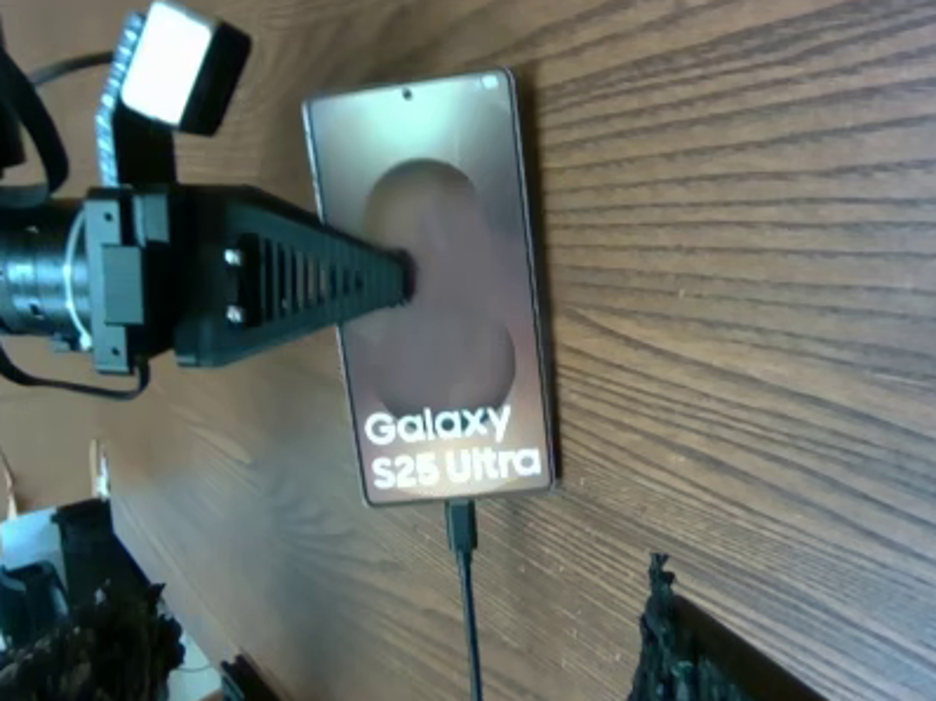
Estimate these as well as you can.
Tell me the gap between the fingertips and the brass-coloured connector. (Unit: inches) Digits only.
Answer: brass-coloured connector not visible
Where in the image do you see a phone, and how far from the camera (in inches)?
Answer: (x=436, y=238), 11.4 inches
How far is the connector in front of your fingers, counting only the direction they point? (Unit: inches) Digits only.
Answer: 7.7
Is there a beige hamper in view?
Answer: no
